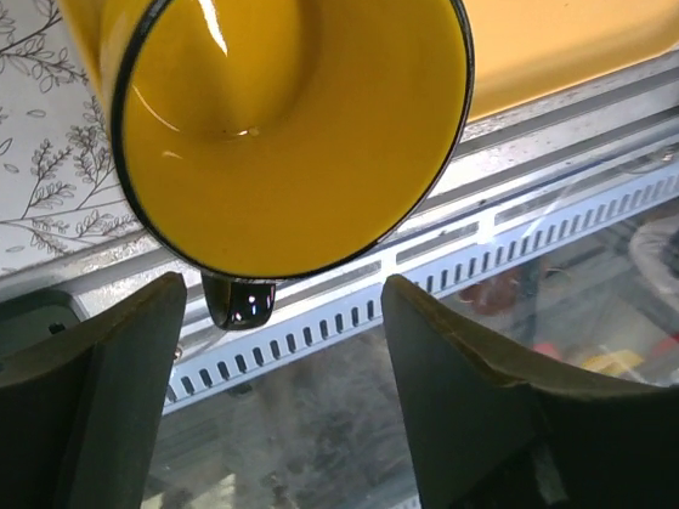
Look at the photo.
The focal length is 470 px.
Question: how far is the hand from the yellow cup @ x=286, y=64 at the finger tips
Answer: 8.1 cm

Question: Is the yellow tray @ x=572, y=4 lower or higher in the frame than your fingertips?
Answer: higher

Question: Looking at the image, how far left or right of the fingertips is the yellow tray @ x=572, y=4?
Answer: 13.8 cm right

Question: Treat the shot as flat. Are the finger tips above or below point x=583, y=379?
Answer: above

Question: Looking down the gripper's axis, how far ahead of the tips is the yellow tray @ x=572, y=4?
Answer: 14.2 cm

